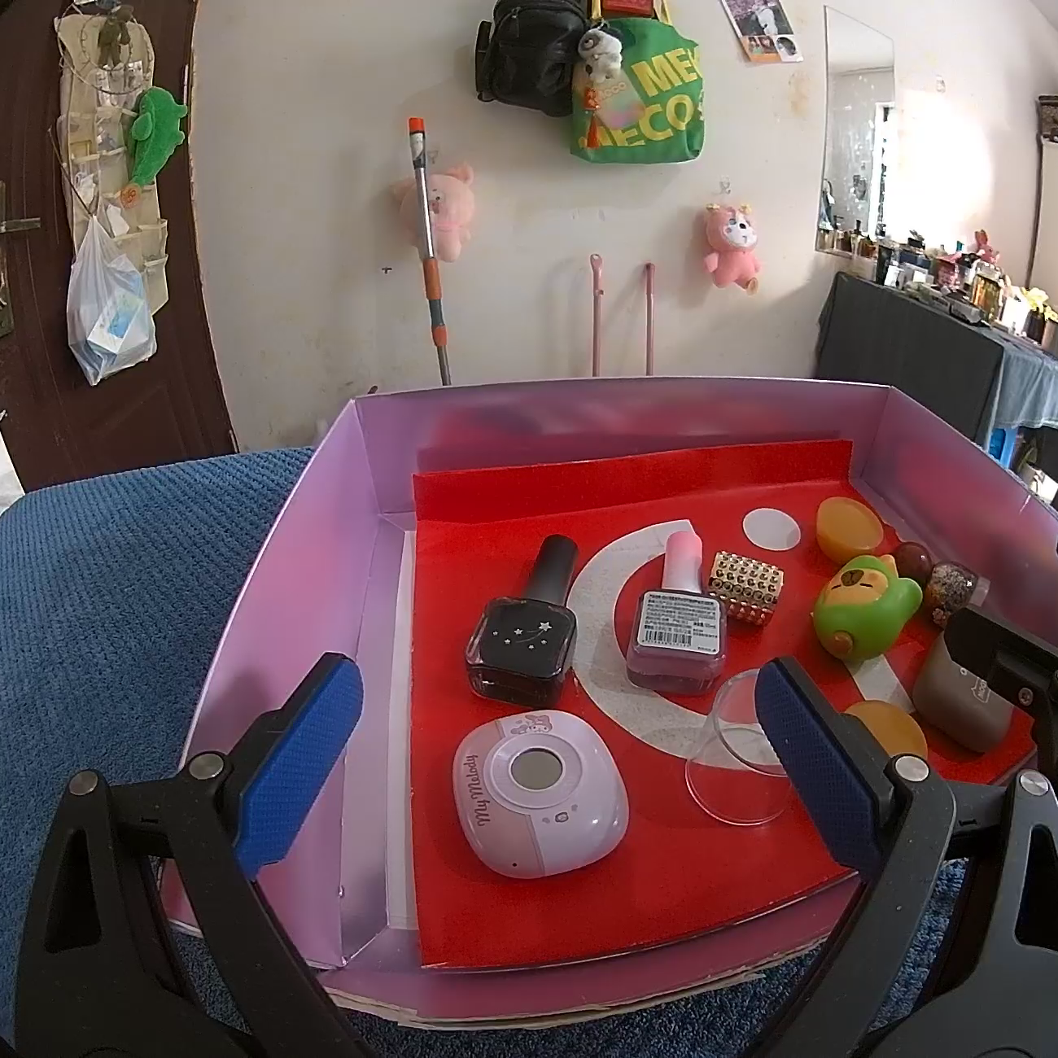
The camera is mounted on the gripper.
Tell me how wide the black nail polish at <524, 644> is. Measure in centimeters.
I'd say 3.3 centimeters.
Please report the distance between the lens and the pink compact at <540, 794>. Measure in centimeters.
Roughly 11.3 centimeters from the viewpoint.
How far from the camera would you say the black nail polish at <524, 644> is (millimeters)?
164 millimeters or so.
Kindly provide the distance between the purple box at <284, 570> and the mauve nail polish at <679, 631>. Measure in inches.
I'd say 5.1 inches.
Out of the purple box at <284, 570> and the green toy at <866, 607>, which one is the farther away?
The green toy, it's more distant.
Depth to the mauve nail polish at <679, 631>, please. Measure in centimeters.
Somewhere near 16.7 centimeters.
